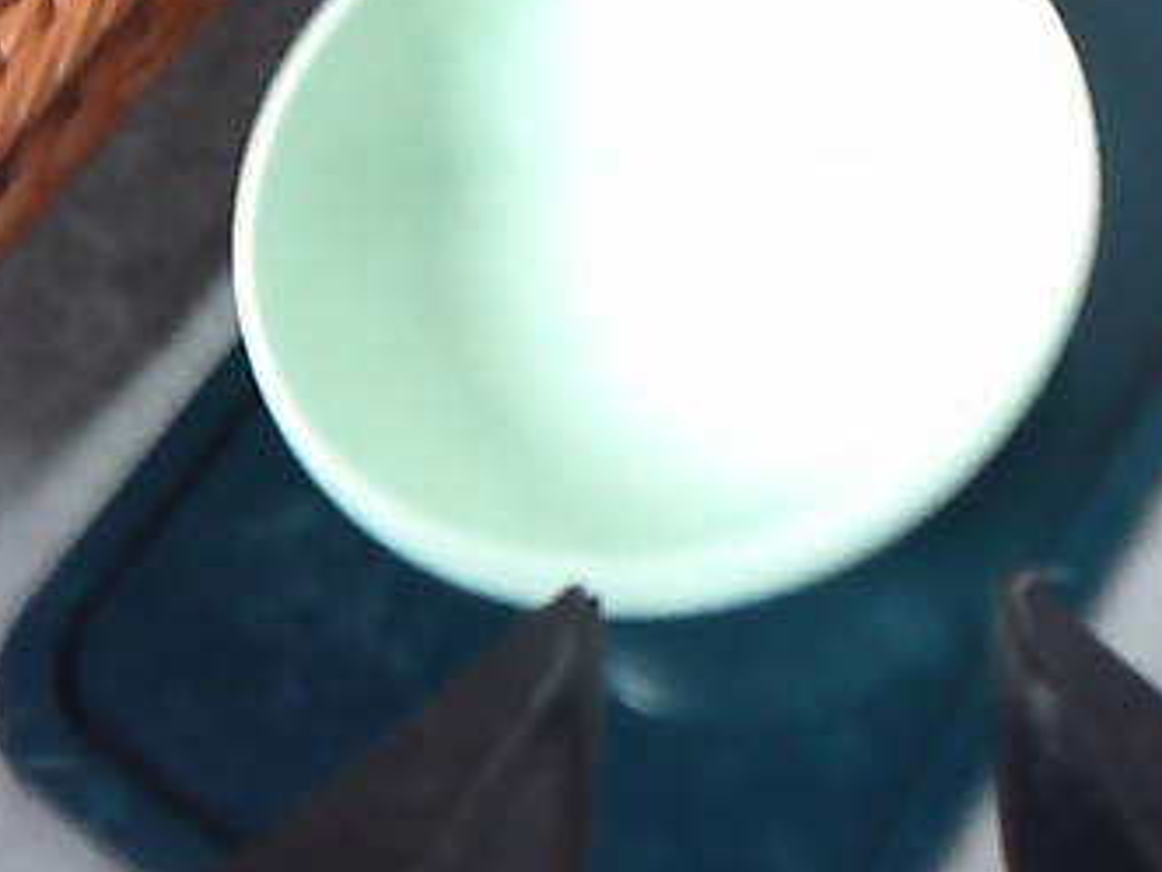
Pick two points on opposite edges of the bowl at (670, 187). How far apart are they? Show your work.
Real size ≈ 13.2 cm
Opposite edges: (253, 356), (1083, 79)
Apparent size = sqrt((1083 - 253)^2 + (356 - 79)^2) = 875 px
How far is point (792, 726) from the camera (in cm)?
26.4
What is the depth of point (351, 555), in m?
0.286
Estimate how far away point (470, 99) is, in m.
0.281
